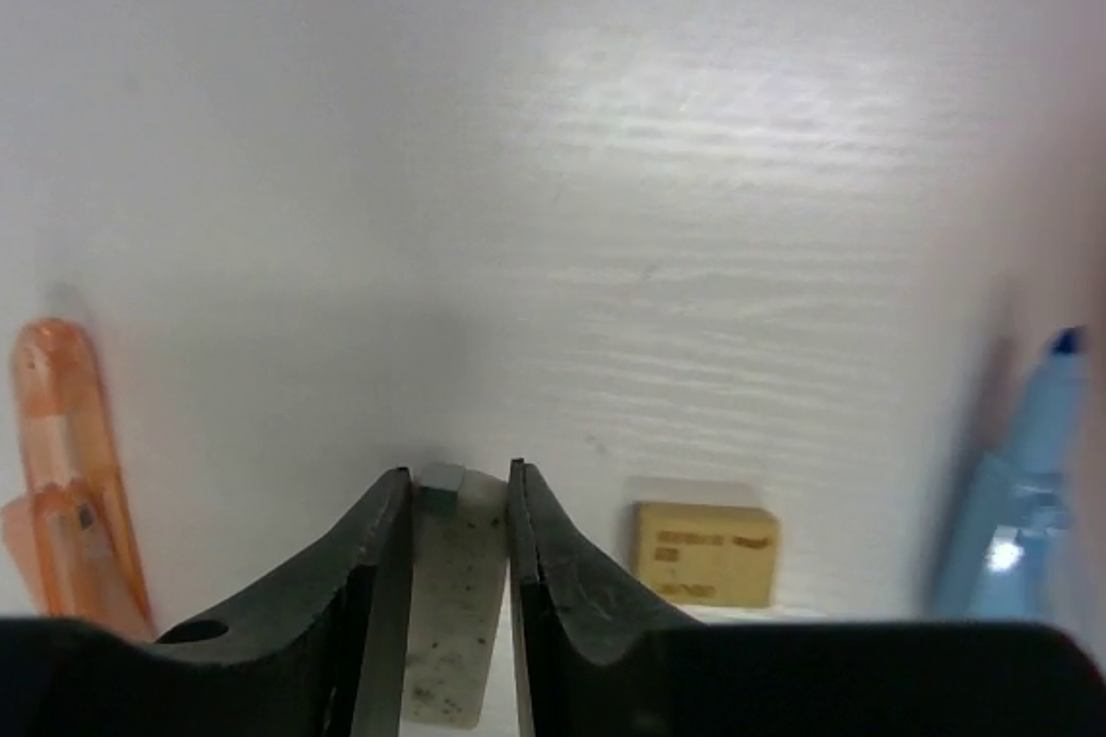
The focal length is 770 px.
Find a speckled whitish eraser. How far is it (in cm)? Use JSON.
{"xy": [456, 596], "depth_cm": 16.2}
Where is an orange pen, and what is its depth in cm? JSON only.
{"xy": [68, 470], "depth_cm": 17.9}
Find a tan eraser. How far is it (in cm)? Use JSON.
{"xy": [703, 553], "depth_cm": 18.1}
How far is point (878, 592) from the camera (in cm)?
19.1
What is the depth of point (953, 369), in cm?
18.0
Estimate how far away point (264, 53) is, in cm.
17.4
